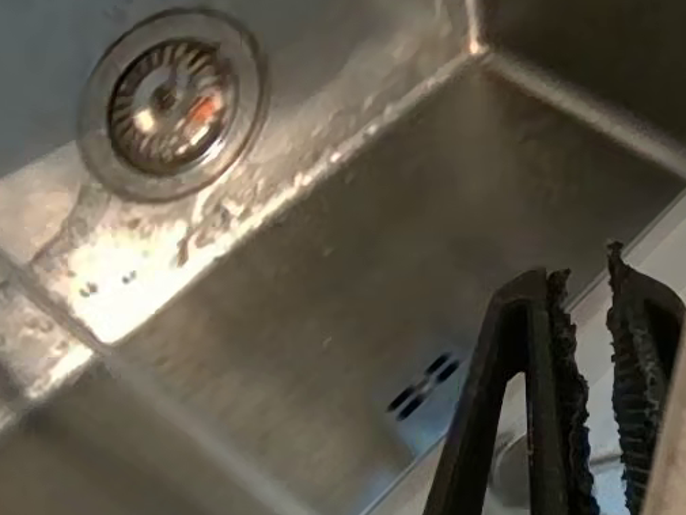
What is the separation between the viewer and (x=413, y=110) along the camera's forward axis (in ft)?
2.144

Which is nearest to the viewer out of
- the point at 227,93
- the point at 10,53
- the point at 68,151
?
the point at 10,53

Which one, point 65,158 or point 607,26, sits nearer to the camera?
point 65,158

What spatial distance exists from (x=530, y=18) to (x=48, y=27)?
326 millimetres

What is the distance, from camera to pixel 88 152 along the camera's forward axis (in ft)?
1.674

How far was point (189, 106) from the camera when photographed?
540 mm

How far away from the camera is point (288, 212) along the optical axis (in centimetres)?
61.6

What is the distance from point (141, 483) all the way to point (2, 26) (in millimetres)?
250

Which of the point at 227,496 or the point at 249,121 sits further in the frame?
the point at 249,121

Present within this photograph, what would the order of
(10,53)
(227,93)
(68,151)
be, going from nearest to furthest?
(10,53), (68,151), (227,93)

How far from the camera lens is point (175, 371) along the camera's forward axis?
1.839ft

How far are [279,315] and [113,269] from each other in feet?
0.330

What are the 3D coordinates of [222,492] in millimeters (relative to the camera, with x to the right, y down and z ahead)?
(-68, 134, 510)

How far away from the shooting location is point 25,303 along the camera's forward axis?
0.528 m

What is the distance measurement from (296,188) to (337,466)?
20.4 centimetres

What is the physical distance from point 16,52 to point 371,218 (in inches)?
9.40

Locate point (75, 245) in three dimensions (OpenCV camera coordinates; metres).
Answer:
(-0.149, -0.006, 0.533)

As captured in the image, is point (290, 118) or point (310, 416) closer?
point (310, 416)

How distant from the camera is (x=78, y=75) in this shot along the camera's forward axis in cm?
48.2

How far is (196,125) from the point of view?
550 millimetres

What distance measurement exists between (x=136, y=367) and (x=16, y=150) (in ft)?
0.498

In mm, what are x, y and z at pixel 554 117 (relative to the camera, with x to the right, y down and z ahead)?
(155, -104, 637)

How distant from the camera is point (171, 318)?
1.910 feet
